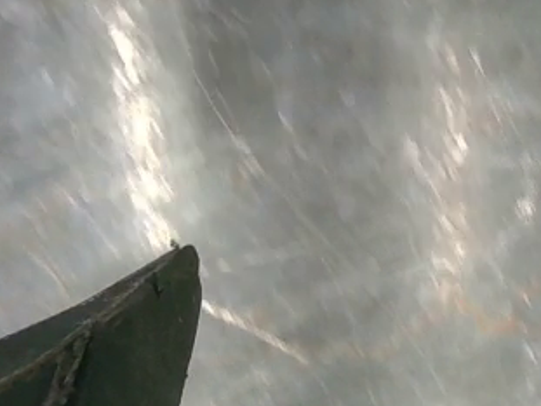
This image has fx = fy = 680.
Operator: Find the distance between point (x=117, y=157) and the camera.
1: 150 millimeters 2: 231 millimeters 3: 98 millimeters 4: 354 millimeters
Robot: 2
Operator: Say the depth of point (x=146, y=164).
1: 161 millimeters 2: 231 millimeters 3: 333 millimeters
Robot: 2
Operator: How far away from the viewer does point (x=150, y=105) sit?
1: 488 millimeters 2: 330 millimeters 3: 224 millimeters
Robot: 3
Operator: Please tell me the depth of point (x=480, y=7) as seen from the camera.
1: 137 millimeters 2: 89 millimeters 3: 323 millimeters 4: 210 millimeters
Robot: 4
